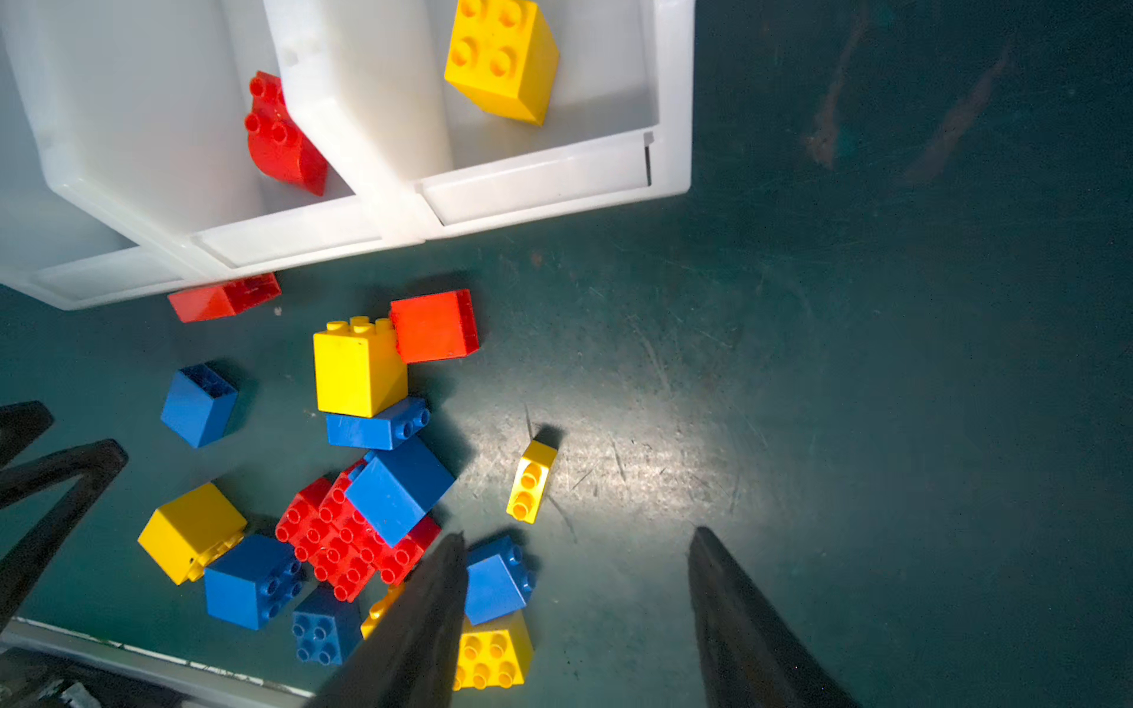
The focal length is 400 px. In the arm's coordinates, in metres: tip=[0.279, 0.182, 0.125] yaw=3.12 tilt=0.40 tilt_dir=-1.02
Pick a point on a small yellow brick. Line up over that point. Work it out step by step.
Small yellow brick: at (531, 481)
Where the gripper would land: (612, 403)
Error right in the picture ≈ -0.037 m
Error up in the picture ≈ -0.034 m
Picture right, in the arm's axes = (cos(yaw), sin(yaw)) = (cos(3.12), sin(3.12)) = (-1.000, 0.022)
Picture up, in the arm's axes = (-sin(yaw), cos(yaw)) = (-0.022, -1.000)
Move = error right · picture right + error up · picture up = -0.037 · (-1.000, 0.022) + (-0.034) · (-0.022, -1.000) = (0.038, 0.033) m
Target = tip + move = (0.279, 0.182) + (0.038, 0.033) = (0.317, 0.215) m
Length of the move = √(0.038² + 0.033²) = 0.050 m
Lined up before moving (within 0.02 m)? 0.050 ≥ 0.02, so no
